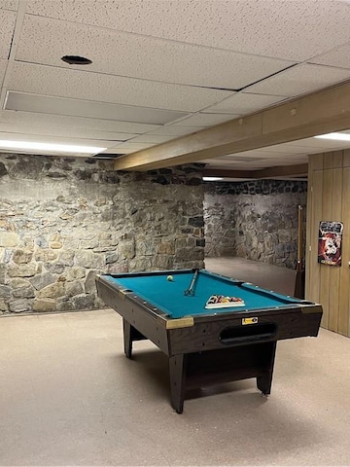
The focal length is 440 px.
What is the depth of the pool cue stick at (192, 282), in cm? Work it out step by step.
Opposite edges: (194, 268), (188, 296)
True size ≈ 23.9 cm
Size in the image = √((194 - 188)² + (296 - 268)²) = 29 px
Distance from the camera = focal length · true size / size in the image = 440 · 23.9 / 29 = 362.6 cm
